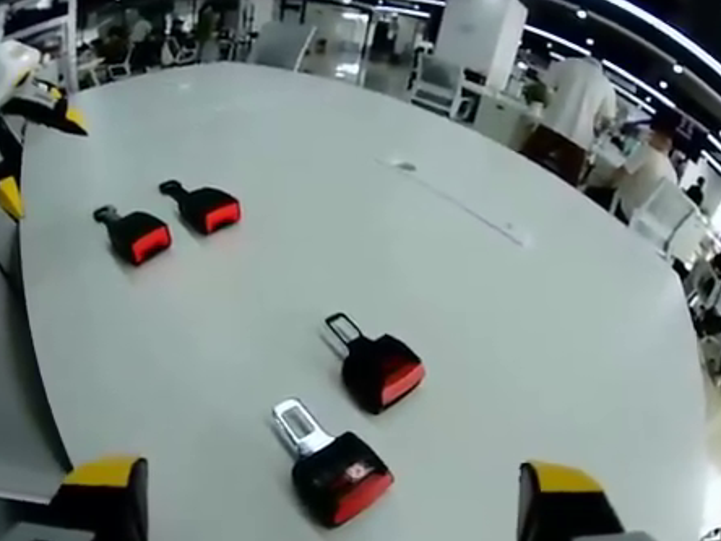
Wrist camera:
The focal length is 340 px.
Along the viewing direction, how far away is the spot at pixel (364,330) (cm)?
28.9
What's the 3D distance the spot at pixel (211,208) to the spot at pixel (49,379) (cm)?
23.4
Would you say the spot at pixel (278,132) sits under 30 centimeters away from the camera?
No
